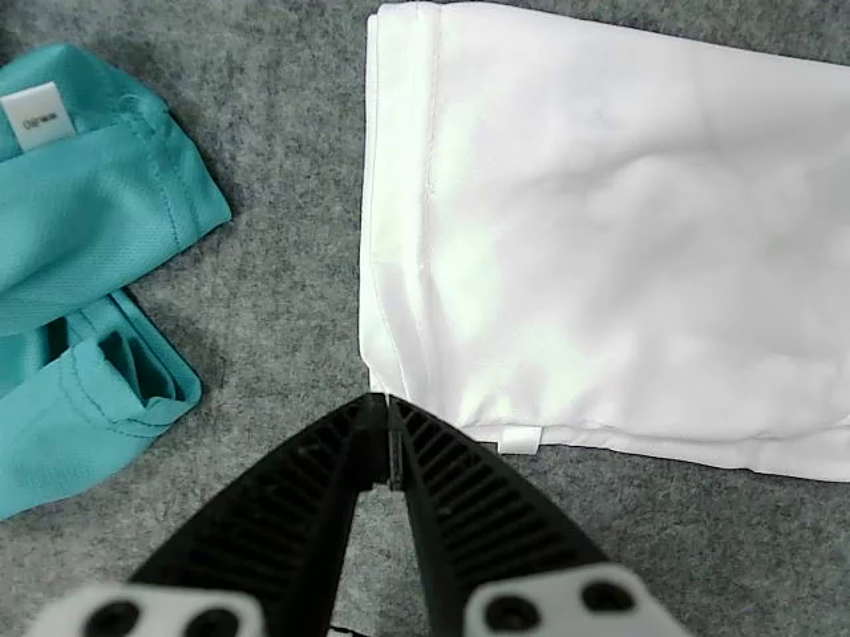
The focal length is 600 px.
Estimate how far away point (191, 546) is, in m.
0.09
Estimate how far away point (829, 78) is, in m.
0.20
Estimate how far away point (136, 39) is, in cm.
19.5
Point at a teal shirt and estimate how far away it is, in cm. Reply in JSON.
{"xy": [93, 199], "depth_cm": 17.8}
